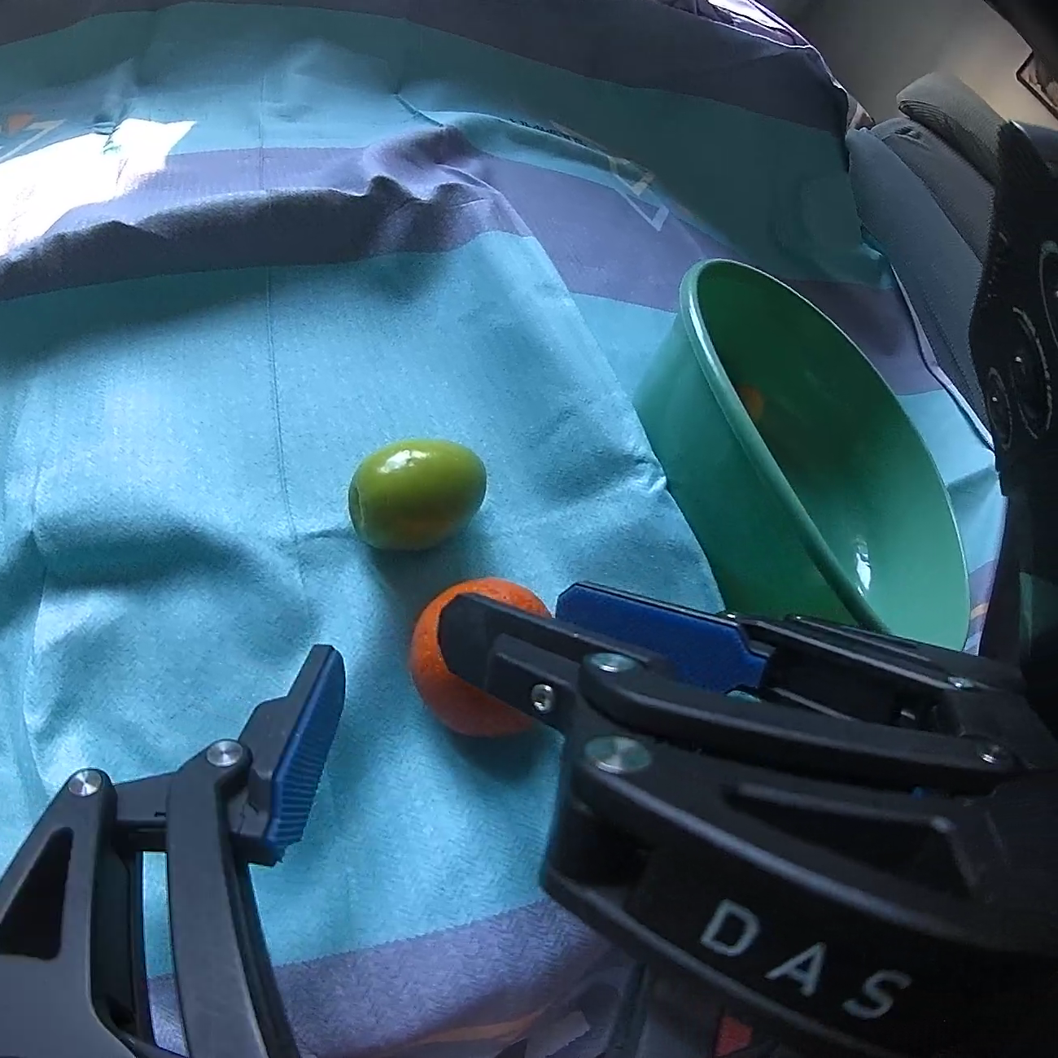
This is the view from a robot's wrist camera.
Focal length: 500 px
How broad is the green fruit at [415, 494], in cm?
Approximately 4.1 centimeters.
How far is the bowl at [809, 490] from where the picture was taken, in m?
About 0.241 meters from the camera.
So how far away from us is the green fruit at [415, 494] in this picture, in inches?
It's roughly 5.4 inches from the lens.
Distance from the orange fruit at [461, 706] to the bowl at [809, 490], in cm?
~25.1 centimeters
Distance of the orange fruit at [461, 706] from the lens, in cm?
Estimated at 11.5 centimeters.
